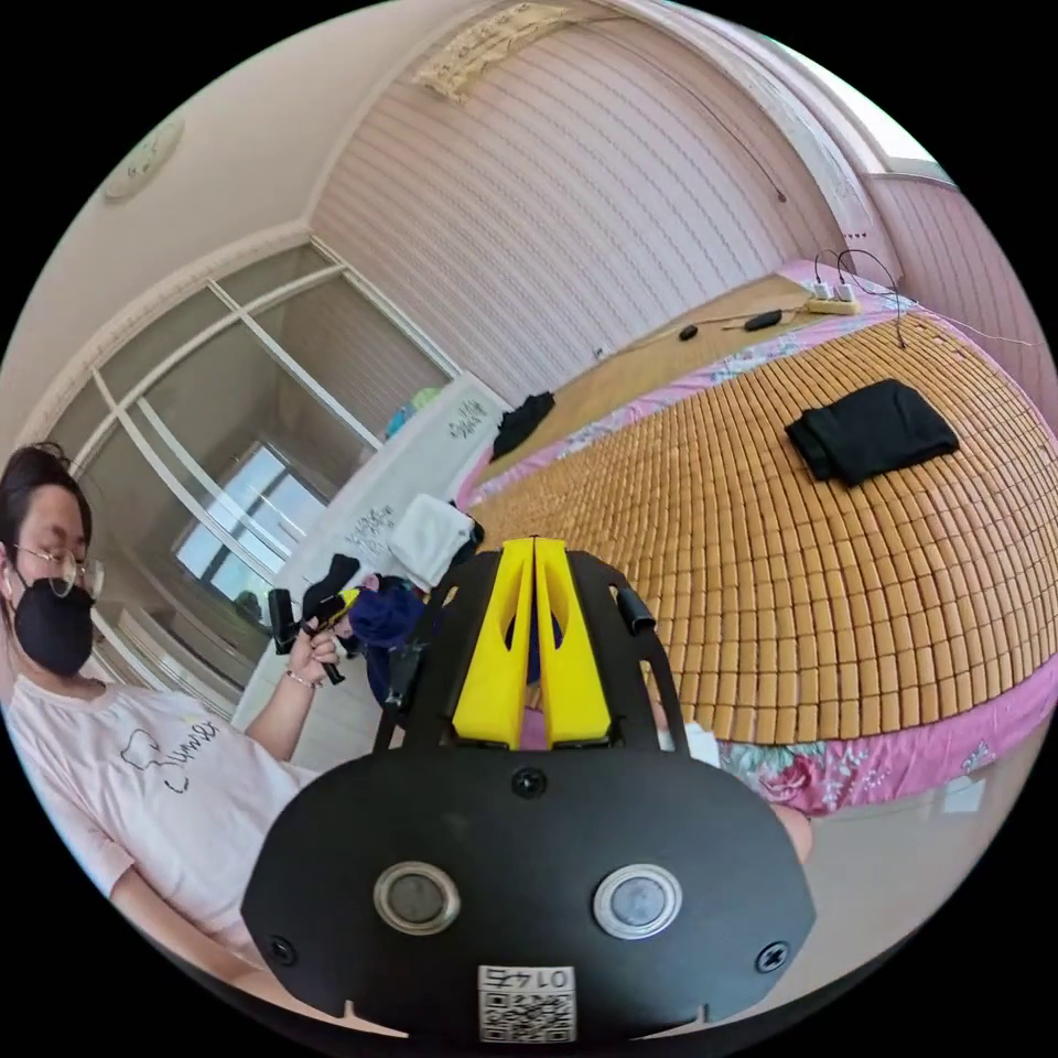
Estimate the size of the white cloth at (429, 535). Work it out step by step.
Actual size ~ 26.9 cm
Opposite edges: (406, 570), (451, 504)
Apparent size = sqrt((451 - 406)**2 + (570 - 504)**2) = 80 px
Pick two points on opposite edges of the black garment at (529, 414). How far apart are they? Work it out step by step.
Actual size ~ 43.7 cm
Opposite edges: (494, 444), (552, 397)
Apparent size = sqrt((552 - 494)**2 + (444 - 397)**2) = 75 px
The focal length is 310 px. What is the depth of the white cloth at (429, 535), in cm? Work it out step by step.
Depth = focal length * actual size / apparent size = 310 * 26.9 / 80 = 104.2 cm
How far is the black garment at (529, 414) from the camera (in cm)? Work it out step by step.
Depth = focal length * actual size / apparent size = 310 * 43.7 / 75 = 180.6 cm
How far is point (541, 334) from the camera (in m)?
1.61
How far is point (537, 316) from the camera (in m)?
1.52
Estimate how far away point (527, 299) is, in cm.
143.7
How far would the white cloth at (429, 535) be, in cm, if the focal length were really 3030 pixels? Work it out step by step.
Depth = focal length * actual size / apparent size = 3030 * 26.9 / 80 = 1018.8 cm
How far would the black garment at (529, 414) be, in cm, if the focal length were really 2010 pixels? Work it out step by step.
Depth = focal length * actual size / apparent size = 2010 * 43.7 / 75 = 1171.2 cm
